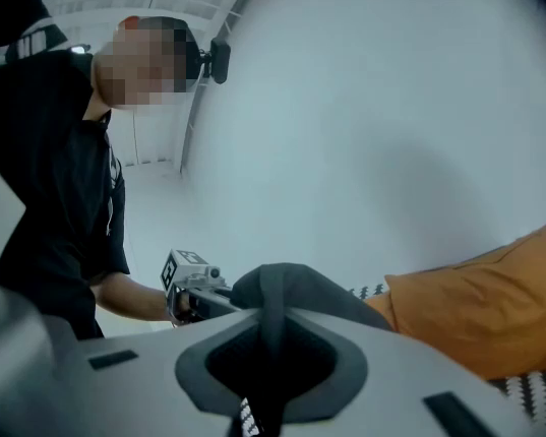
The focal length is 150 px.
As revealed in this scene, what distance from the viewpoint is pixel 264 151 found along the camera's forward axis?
2.701 feet

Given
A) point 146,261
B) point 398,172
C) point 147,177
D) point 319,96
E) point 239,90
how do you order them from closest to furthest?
point 398,172, point 319,96, point 239,90, point 146,261, point 147,177

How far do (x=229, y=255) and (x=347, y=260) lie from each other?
3.635 feet

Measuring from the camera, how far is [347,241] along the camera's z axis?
573mm

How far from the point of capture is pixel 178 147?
1661 mm

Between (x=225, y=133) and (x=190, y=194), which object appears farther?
(x=190, y=194)

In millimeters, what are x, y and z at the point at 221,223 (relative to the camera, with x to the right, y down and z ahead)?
(-490, 39, 1414)

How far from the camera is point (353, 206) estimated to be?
53.5cm

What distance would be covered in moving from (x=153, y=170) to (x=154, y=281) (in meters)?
1.46

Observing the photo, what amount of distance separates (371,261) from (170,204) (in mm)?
2208

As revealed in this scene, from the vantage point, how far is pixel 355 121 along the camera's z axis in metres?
0.46

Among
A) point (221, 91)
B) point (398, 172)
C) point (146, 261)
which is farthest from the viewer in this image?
point (146, 261)

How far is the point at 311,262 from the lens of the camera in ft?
2.35

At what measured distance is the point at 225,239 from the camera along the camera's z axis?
140.5 centimetres

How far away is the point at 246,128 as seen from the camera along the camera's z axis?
90.0 centimetres

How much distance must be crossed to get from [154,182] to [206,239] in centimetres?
112.5

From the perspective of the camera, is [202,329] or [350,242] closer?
[202,329]

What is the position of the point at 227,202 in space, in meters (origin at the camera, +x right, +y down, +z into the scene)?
(-0.378, -0.134, 1.249)

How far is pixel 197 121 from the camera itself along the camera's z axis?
1.46 m

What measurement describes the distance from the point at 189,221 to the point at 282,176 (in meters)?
1.62

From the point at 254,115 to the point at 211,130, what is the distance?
635mm

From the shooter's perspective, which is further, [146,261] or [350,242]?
[146,261]

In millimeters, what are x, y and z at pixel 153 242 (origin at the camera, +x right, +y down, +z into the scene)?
(-1426, 260, 1541)
